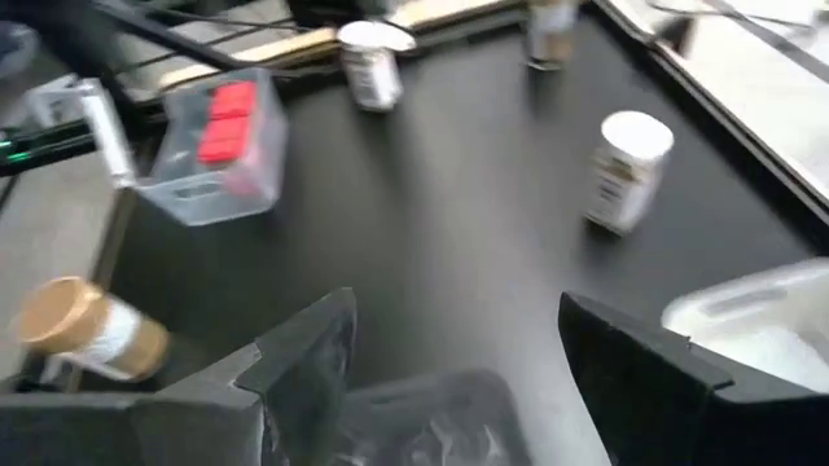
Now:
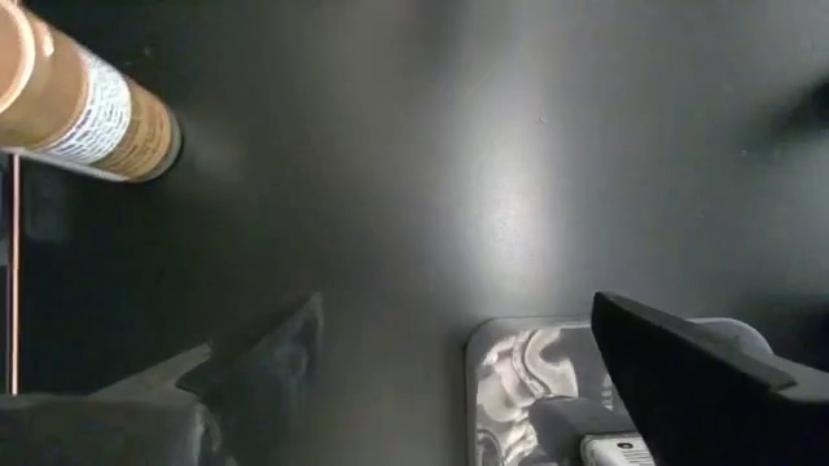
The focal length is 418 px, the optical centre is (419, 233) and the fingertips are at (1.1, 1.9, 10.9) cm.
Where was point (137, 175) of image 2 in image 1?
[136, 374]
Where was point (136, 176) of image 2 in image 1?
[135, 375]
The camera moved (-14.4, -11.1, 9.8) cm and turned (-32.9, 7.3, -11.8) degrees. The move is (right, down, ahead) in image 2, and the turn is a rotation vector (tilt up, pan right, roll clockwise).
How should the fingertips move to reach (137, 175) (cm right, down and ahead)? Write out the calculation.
In image 1: (136, 374)
Lens distortion: small
Without the rotation = (136, 374) rotated by (32.9, -7.3, 11.8) degrees = (45, 54)
Parallax in y = 54 - 175 = -121 px
Pixels from centre = 54 - 233 = -179 px
Depth = (focal length * move down - pixels from centre * move ahead) / parallax = (418 * (-11.1) - (-179) * 9.8) / (-121) = (-4639.8 - (-1754.2)) / (-121) = -2885.6 / (-121) = 23.8 cm
Right of the camera ~ -16.2 cm
Down from the camera ~ -3.4 cm
From the fingertips = (right, down, depth) - fingertips = (-16.2, -3.4, 23.8) - (1.1, 1.9, 10.9) = (-17.3, -5.3, 12.9) cm
Would the fingertips close on that exact spot? no
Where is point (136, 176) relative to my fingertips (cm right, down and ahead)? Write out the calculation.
In image 1: (135, 375)
Lens distortion: small
Without the rotation = (135, 375) rotated by (32.9, -7.3, 11.8) degrees = (44, 55)
Parallax in y = 55 - 176 = -121 px
Pixels from centre = 55 - 233 = -178 px
Depth = (focal length * move down - pixels from centre * move ahead) / parallax = (418 * (-11.1) - (-178) * 9.8) / (-121) = (-4639.8 - (-1744.4)) / (-121) = -2895.4 / (-121) = 23.9 cm
Right of the camera ~ -16.3 cm
Down from the camera ~ -3.3 cm
From the fingertips = (right, down, depth) - fingertips = (-16.3, -3.3, 23.9) - (1.1, 1.9, 10.9) = (-17.4, -5.2, 13.0) cm
Would the fingertips close on that exact spot? no
